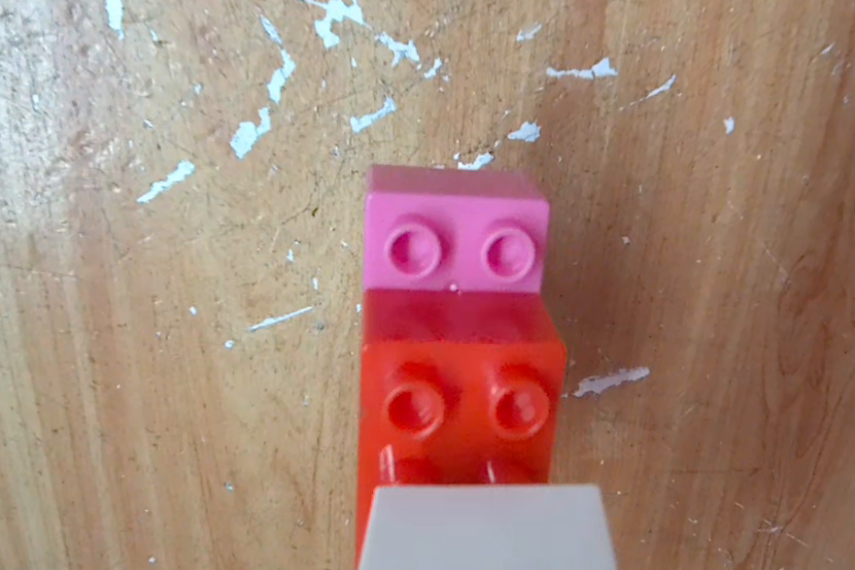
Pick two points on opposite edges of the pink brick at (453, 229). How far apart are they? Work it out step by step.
Real size ≈ 3.1 cm
Opposite edges: (365, 228), (547, 231)
Size in pixels = √((547 − 365)² + (231 − 228)²) = 182 px
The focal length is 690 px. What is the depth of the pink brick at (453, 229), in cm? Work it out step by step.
Distance = focal length × real size / size in pixels = 690 × 3.1 / 182 = 11.8 cm
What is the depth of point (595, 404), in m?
0.253
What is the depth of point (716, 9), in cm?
20.9
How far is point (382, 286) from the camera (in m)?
0.119
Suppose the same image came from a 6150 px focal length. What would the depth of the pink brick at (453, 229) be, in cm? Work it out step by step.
Distance = focal length × real size / size in pixels = 6150 × 3.1 / 182 = 104.8 cm
